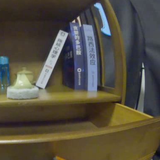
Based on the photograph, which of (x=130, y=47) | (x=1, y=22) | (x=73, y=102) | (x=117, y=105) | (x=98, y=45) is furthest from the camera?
(x=130, y=47)

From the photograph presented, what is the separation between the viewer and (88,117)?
0.489 metres

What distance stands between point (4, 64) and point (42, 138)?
44.5cm

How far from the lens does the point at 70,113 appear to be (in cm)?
47.9

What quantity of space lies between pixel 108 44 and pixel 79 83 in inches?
20.60

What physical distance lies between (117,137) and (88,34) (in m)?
0.371

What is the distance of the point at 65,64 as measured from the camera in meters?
0.554

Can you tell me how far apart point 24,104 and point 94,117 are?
0.866ft

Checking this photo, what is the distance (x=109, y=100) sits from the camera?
35.4 cm

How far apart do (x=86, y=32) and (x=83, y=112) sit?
12.38 inches

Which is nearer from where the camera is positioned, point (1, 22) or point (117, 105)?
point (117, 105)

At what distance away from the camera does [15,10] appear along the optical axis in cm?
46.2

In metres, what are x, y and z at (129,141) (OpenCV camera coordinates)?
(0.082, 0.094, 0.180)

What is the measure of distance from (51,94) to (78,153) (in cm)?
23.2

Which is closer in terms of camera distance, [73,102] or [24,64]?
[73,102]

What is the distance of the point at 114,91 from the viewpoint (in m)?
0.391

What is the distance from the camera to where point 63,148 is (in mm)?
133

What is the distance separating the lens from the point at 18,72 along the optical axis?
491mm

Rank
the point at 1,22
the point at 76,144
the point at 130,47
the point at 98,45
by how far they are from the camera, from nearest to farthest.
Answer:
the point at 76,144, the point at 98,45, the point at 1,22, the point at 130,47

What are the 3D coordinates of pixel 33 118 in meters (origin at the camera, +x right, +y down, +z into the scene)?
(-0.153, 0.147, 0.423)

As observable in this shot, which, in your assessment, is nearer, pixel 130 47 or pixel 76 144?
pixel 76 144

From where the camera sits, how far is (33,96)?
28.9cm

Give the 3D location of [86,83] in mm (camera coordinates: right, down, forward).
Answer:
(21, 13, 455)
